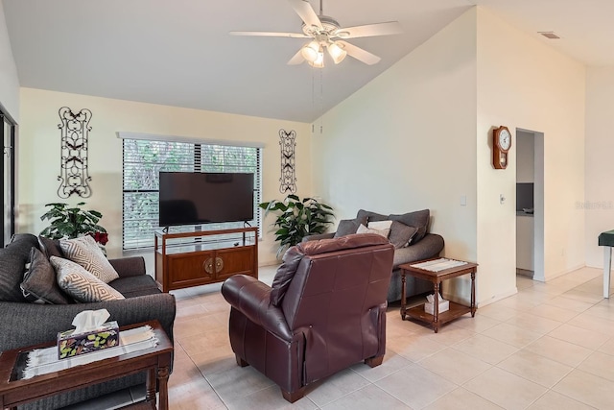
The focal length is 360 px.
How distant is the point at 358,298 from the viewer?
96.1 inches

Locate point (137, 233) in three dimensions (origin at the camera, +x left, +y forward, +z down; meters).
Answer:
(2.35, 4.96, 0.40)

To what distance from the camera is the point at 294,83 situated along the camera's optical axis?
5.10 m

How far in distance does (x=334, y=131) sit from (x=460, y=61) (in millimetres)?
2419

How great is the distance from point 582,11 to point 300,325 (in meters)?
4.34

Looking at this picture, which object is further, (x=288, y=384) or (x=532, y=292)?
(x=532, y=292)

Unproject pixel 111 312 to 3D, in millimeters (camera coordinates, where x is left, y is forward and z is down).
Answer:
(1142, 2090, 629)

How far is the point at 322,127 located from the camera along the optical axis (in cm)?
638

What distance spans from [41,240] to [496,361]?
372 centimetres

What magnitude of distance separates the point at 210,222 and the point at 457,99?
11.6 ft

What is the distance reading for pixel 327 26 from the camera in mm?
2734

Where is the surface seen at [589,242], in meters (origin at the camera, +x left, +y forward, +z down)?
(-4.66, 5.89, 0.62)

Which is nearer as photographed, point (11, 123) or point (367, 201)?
point (11, 123)

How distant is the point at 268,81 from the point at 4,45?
9.18 feet

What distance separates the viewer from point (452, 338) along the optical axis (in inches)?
129

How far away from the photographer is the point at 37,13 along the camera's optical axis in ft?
10.7

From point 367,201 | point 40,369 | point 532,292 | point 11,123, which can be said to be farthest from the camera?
point 367,201

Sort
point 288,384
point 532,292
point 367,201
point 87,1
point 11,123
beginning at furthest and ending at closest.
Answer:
point 367,201 → point 532,292 → point 11,123 → point 87,1 → point 288,384

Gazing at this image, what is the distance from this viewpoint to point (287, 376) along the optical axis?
7.39 feet

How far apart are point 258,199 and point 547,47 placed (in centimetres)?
477

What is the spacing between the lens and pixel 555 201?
5.28 metres

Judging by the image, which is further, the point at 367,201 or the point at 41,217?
the point at 367,201

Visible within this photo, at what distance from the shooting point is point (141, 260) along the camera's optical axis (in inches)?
149
